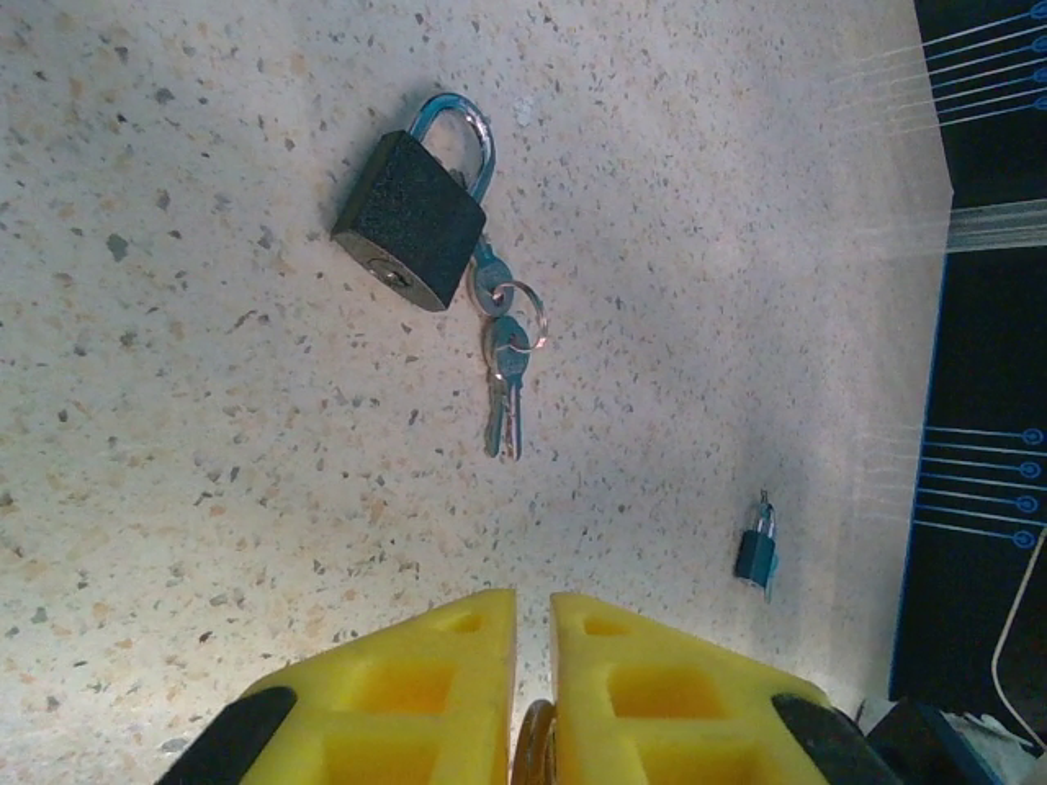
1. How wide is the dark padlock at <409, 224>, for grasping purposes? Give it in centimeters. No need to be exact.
About 3 cm.
